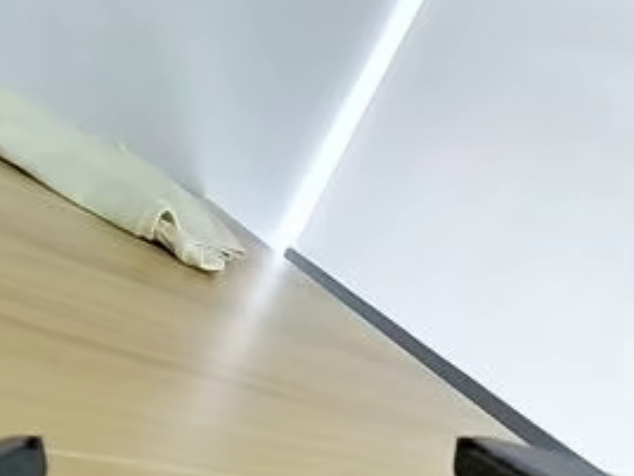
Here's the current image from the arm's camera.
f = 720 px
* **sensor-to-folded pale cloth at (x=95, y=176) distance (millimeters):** 556
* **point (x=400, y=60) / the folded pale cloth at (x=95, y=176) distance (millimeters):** 526
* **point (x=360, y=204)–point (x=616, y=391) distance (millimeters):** 372
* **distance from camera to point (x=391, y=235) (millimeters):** 919
